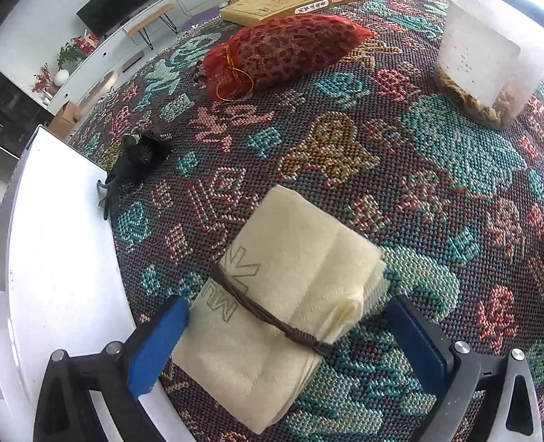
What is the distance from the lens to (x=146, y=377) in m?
0.063

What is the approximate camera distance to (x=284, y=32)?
0.142m

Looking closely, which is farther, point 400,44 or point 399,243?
point 400,44

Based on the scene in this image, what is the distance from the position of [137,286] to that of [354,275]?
0.164m

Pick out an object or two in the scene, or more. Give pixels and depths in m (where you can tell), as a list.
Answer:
- folded cream cloth (282, 292): 0.098 m
- patterned tablecloth (416, 166): 0.131 m
- clear jar (489, 62)
- flat yellow box (298, 1)
- red patterned pouch (282, 55): 0.153 m

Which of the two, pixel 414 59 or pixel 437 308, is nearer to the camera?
pixel 437 308

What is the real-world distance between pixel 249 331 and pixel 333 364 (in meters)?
0.053

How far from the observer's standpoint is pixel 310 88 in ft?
0.567

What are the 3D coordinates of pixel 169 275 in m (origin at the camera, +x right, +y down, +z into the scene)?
(-0.074, 0.039, 0.156)

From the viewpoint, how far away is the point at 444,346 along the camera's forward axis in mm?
59

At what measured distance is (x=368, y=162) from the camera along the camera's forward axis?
14.0 cm

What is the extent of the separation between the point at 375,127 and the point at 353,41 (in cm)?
7.9

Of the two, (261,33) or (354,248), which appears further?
(261,33)

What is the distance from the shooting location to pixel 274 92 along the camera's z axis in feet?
0.593

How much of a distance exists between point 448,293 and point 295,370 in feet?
0.315

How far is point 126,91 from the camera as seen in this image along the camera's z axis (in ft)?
0.913

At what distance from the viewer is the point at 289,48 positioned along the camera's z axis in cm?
14.9

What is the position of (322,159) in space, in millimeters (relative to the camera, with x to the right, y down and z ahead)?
(33, -41, 150)
